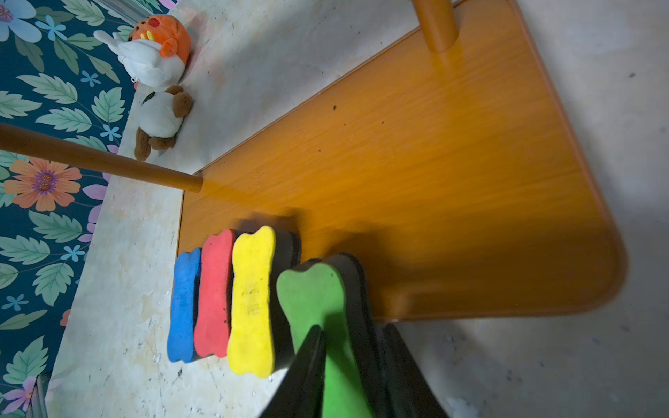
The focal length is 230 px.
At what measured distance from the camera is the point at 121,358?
27.8cm

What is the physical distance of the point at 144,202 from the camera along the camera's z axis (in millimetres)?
340

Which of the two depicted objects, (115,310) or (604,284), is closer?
(604,284)

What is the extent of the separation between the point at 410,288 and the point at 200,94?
0.34m

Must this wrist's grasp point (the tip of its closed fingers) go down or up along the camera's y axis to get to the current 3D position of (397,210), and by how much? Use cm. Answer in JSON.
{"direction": "up", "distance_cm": 4.7}

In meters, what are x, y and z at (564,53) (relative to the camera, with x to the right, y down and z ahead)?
(0.092, -0.059, 0.098)

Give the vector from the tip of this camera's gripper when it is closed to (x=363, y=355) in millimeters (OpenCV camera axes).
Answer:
(6, 3, -7)

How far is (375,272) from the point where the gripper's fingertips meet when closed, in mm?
32

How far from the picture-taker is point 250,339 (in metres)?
0.12

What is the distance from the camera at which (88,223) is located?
52.0cm

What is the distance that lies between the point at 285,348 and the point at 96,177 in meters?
0.68

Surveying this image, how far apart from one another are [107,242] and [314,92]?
0.46 meters

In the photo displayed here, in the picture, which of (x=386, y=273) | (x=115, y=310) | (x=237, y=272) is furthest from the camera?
(x=115, y=310)

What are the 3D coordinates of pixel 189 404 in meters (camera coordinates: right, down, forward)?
(-0.126, 0.152, 0.190)

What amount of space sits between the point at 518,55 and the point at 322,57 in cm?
13.2

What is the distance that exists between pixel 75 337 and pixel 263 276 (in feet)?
1.70

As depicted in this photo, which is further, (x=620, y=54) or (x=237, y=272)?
(x=237, y=272)

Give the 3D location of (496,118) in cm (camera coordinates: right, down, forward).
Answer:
(6.5, -3.4, 10.0)

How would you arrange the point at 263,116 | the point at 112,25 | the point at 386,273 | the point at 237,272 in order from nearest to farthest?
the point at 386,273, the point at 237,272, the point at 263,116, the point at 112,25

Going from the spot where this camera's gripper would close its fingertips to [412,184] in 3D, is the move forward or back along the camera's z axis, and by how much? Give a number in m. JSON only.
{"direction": "forward", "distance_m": 0.020}

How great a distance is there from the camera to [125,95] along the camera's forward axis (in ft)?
1.82

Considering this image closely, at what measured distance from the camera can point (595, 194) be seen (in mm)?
80

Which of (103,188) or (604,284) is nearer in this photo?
(604,284)

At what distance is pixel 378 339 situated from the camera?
0.364 ft

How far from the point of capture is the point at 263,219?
0.17 meters

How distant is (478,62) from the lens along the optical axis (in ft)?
0.36

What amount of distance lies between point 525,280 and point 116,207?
571 millimetres
